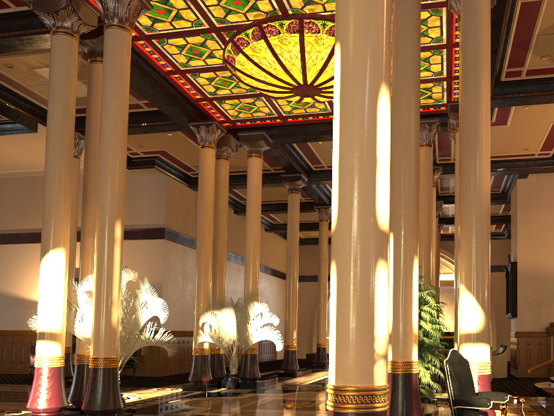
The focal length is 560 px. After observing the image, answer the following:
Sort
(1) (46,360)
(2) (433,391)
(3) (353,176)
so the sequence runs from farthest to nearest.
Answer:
(2) (433,391), (1) (46,360), (3) (353,176)

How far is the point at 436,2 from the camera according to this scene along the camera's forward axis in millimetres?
8830

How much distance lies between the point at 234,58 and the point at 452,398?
24.8ft

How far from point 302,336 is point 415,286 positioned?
75.5ft

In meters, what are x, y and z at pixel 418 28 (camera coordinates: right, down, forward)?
(1.70, -2.15, 7.12)

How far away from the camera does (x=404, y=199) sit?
662 centimetres

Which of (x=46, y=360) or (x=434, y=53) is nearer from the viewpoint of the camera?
(x=46, y=360)

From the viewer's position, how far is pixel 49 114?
27.4ft

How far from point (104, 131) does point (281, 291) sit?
67.6 feet

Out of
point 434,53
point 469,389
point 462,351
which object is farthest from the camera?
point 434,53

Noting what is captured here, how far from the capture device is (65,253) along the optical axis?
8016mm

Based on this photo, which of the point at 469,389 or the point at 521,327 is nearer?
the point at 469,389

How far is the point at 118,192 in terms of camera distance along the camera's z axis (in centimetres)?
789

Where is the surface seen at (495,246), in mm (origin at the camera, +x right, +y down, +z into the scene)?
(10776, 1809, 26829)

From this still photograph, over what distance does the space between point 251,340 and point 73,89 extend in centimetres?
624

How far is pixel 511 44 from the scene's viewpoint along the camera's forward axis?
9.85 meters

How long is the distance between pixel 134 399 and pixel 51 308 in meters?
3.43

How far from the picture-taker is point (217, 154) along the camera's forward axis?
13.8m

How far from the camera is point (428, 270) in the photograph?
1179cm

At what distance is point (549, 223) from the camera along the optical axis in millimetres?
15983

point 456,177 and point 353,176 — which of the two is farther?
point 456,177

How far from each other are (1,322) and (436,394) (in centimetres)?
1376

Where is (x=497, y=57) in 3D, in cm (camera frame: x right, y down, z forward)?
(373, -255, 977)
